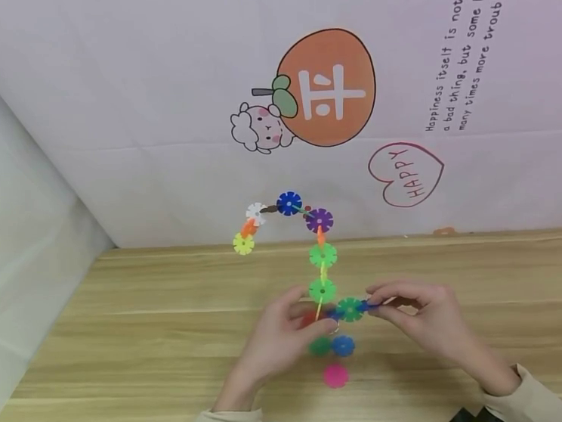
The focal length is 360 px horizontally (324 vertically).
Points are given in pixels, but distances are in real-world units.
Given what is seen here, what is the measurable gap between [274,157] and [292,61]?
151 mm

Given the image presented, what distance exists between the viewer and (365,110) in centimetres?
46.9

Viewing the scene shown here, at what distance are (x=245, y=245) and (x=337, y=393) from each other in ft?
0.782

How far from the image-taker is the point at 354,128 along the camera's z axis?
0.490 metres

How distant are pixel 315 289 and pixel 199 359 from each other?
0.228m

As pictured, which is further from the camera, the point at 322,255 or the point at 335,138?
the point at 335,138

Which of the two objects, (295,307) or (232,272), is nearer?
(295,307)

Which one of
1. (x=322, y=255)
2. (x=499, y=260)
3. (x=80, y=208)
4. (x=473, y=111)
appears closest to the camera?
(x=322, y=255)

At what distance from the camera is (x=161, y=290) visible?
2.009 ft

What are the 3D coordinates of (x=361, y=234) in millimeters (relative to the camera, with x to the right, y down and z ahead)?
(147, 47, 643)

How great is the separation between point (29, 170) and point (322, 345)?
50.0cm

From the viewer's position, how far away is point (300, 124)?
1.609 feet

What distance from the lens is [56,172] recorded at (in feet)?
1.932

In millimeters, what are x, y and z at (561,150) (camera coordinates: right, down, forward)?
(400, -96, 491)

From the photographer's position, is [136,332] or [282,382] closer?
[282,382]

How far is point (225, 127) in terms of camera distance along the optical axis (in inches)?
19.90

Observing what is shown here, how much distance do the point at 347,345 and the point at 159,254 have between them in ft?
1.268

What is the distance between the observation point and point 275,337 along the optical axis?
361 millimetres

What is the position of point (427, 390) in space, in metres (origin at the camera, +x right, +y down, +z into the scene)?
(0.184, 0.249, 0.426)

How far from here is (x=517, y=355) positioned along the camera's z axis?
1.453ft

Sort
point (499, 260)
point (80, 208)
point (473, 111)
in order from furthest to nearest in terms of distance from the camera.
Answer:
point (80, 208) > point (499, 260) > point (473, 111)

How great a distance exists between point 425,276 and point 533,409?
0.287 m

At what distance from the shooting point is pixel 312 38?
16.31 inches
